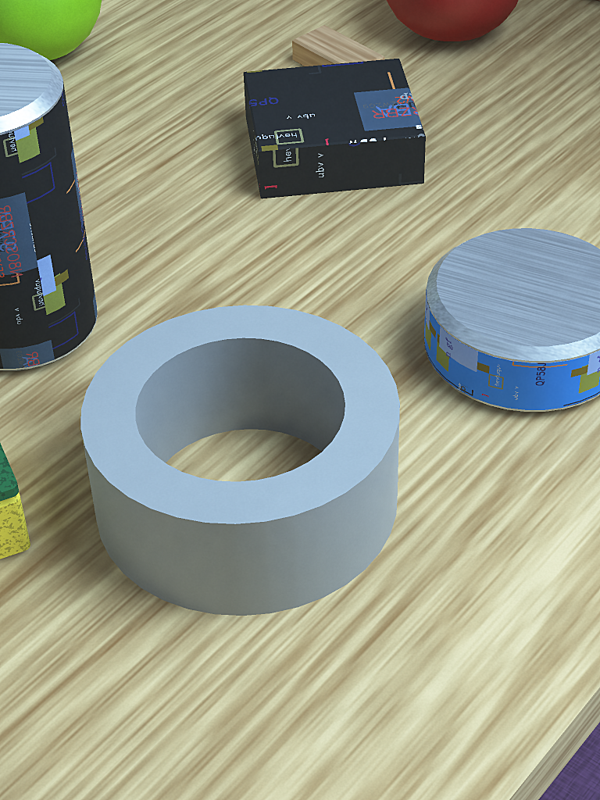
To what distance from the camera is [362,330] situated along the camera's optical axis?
0.656 meters

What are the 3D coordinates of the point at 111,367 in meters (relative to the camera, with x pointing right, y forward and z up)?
(-0.070, 0.570, 0.012)

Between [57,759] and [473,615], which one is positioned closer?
[57,759]

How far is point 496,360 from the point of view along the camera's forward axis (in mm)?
597

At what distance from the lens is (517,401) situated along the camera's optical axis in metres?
0.607

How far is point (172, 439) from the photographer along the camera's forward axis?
59.7cm

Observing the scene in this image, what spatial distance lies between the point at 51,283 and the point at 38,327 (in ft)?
0.069

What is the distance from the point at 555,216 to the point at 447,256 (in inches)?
3.96

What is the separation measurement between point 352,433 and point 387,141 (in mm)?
220

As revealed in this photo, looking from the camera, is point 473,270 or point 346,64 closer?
point 473,270

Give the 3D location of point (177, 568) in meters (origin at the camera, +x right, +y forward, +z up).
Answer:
(-0.043, 0.532, -0.059)

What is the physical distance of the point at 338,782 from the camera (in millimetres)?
492

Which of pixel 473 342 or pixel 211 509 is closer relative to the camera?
pixel 211 509

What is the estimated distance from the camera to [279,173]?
0.720 meters

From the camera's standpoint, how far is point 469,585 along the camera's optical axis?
0.550 metres

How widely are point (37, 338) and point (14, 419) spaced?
0.035m

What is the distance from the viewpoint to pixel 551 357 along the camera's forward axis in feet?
1.943
